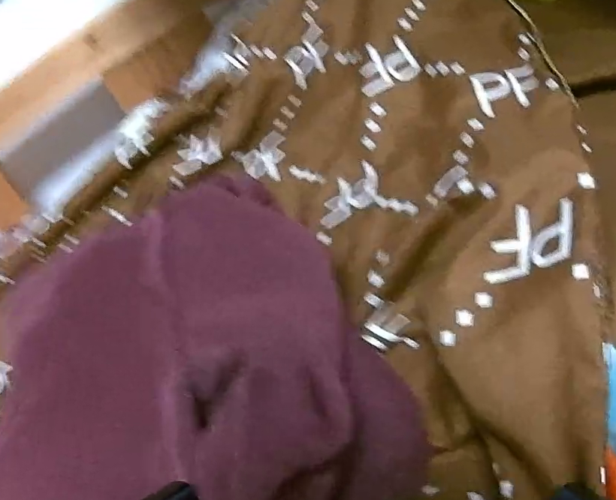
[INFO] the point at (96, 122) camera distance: 556mm.
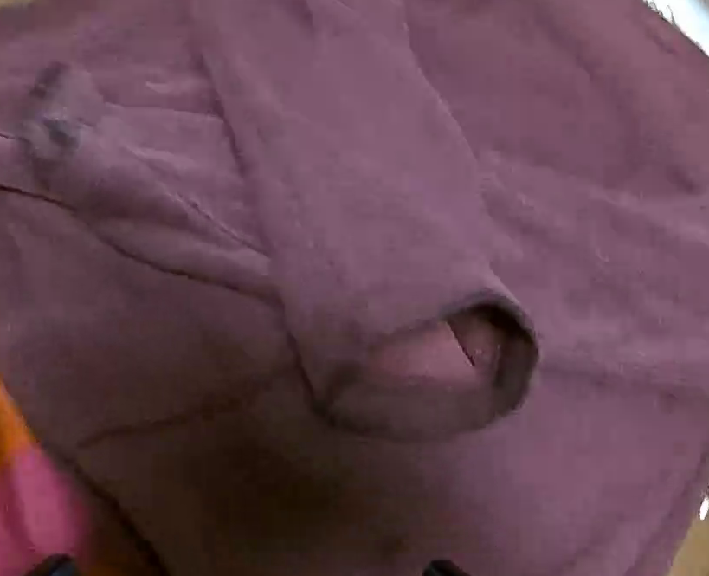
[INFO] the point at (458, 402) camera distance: 205mm.
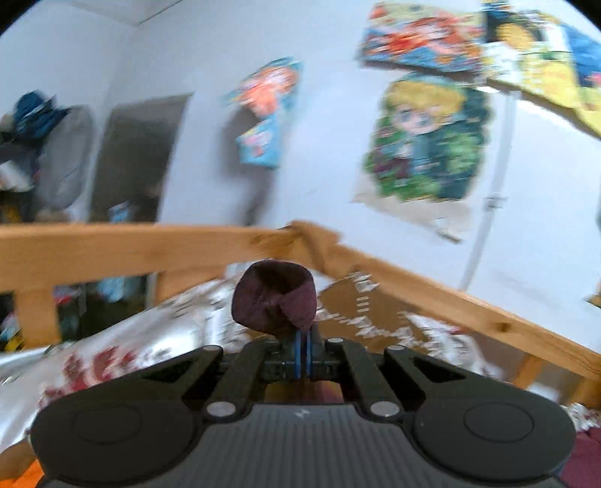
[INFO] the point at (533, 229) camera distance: 421mm.
